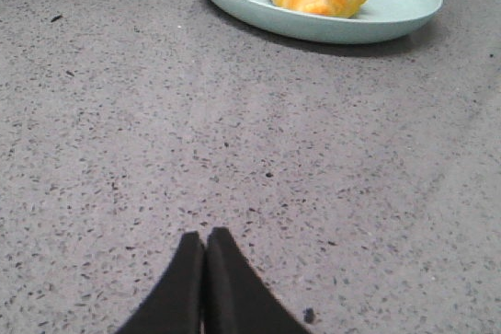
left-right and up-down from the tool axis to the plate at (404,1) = Right 0.169 metres, then up 0.047 metres.
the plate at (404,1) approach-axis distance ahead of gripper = 0.304 metres.
